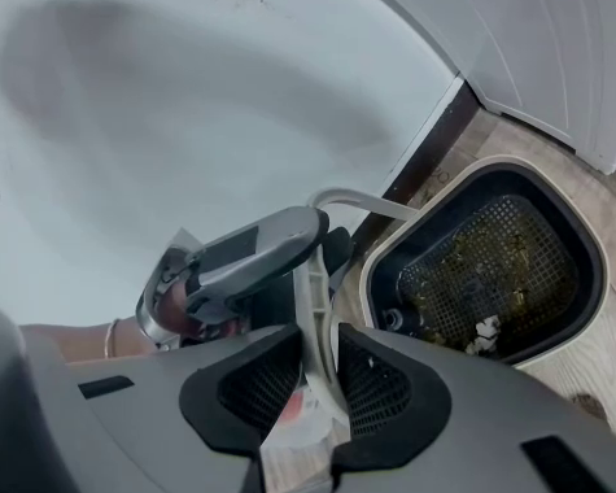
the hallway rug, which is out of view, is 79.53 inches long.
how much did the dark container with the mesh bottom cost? can't tell from the photo
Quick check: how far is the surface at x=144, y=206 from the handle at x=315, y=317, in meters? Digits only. 0.373
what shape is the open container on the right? a rectangle with rounded corners
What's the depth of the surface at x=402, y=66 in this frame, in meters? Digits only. 0.210
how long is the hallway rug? the hallway rug is 79.53 inches long.
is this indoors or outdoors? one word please indoors
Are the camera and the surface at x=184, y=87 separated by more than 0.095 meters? yes
